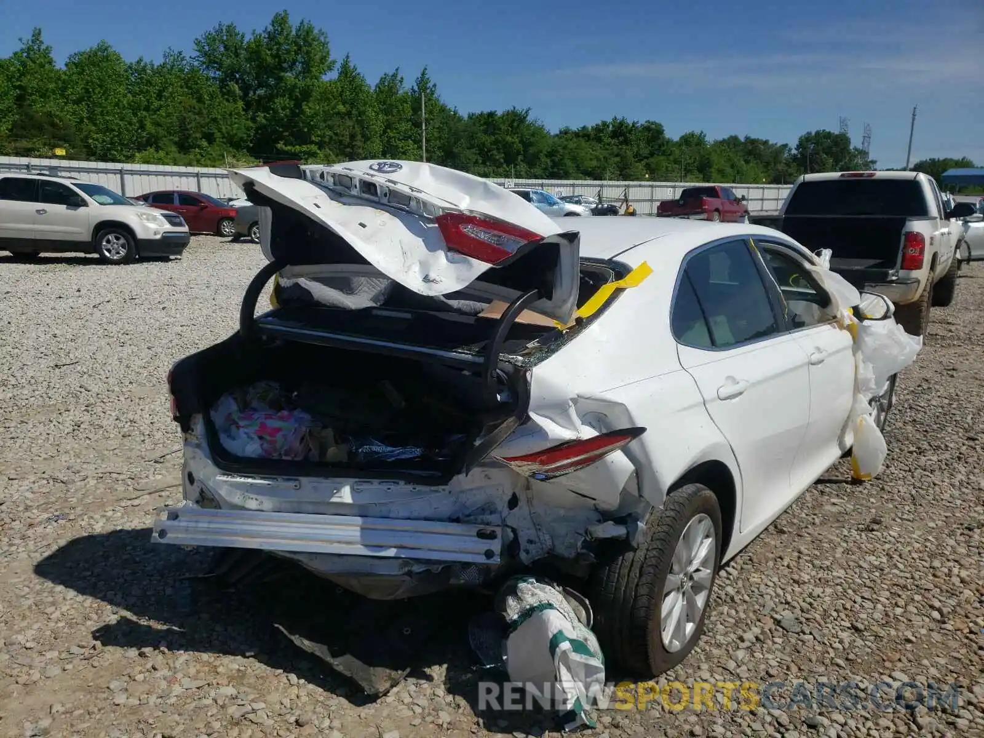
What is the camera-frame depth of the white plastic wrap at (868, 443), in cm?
475.4
